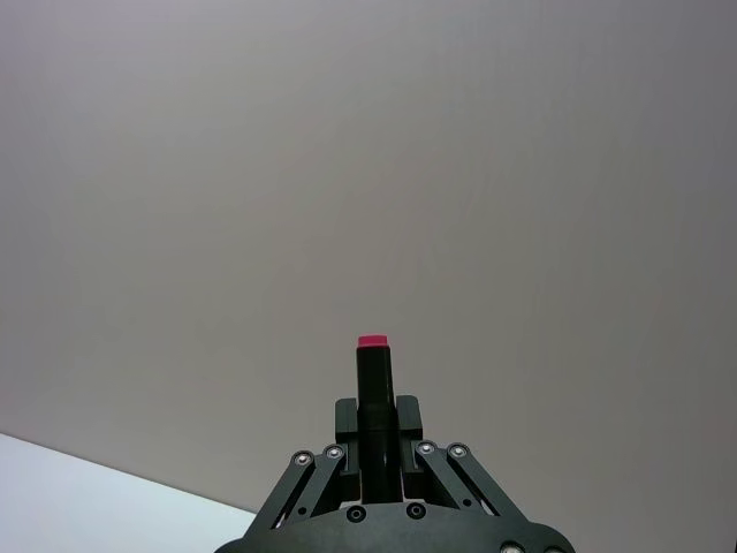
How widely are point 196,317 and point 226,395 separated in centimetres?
8.7

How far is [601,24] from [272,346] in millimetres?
366

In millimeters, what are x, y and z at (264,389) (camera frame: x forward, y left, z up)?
(451, 102, -112)

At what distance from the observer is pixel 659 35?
11.01 inches

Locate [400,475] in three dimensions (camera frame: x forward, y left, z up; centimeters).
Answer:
(14.0, -1.0, -6.1)

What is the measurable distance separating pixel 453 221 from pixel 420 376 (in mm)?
132

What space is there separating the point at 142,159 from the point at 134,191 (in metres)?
0.036

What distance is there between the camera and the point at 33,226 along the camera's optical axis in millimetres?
543

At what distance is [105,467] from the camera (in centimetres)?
55.2

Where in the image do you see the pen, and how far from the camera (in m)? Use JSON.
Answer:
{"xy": [371, 386], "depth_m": 0.152}

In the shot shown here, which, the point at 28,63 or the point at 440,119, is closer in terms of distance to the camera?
the point at 440,119

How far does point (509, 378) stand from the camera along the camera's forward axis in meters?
0.354

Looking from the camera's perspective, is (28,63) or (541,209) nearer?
(541,209)

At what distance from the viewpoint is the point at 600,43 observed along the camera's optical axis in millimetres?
292

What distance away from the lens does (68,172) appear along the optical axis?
0.502 metres

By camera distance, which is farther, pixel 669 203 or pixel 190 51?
pixel 190 51

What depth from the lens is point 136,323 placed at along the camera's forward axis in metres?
0.503

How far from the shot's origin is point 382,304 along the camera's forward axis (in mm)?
385
